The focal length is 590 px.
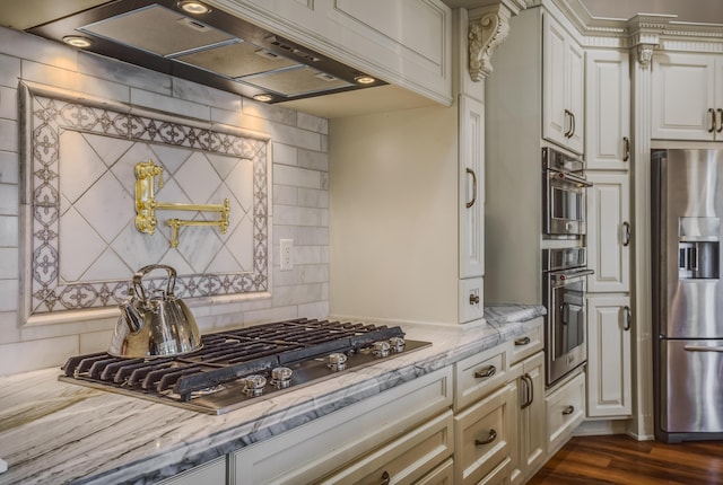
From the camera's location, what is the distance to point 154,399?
3.81 feet

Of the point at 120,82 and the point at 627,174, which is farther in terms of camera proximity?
the point at 627,174

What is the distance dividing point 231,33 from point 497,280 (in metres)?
1.86

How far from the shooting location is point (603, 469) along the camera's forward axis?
115 inches

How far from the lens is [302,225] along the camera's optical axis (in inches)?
91.4

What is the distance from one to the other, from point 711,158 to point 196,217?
110 inches

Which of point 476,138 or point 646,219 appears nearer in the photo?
point 476,138

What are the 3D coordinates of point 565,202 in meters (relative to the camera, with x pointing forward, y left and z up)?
(2.94, -1.01, 0.20)

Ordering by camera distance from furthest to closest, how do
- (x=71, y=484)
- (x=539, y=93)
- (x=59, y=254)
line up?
(x=539, y=93) > (x=59, y=254) > (x=71, y=484)

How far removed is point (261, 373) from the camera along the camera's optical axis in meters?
1.36

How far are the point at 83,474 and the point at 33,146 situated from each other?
92 cm

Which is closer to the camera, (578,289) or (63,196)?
(63,196)

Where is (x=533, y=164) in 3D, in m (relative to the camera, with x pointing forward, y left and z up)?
(2.79, -0.81, 0.37)

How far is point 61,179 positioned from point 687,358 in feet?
10.5

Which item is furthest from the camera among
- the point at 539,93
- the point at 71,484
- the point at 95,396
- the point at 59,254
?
the point at 539,93

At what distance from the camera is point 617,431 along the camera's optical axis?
3471 millimetres

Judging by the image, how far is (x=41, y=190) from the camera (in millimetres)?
1450

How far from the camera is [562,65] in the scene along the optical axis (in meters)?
3.02

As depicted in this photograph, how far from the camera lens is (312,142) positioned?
2.37 metres

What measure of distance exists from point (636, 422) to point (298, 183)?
8.02 feet

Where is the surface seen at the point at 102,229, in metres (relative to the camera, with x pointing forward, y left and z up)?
(1.60, 0.70, 0.03)

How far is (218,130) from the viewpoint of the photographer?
193cm

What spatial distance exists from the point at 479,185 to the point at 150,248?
1281 mm
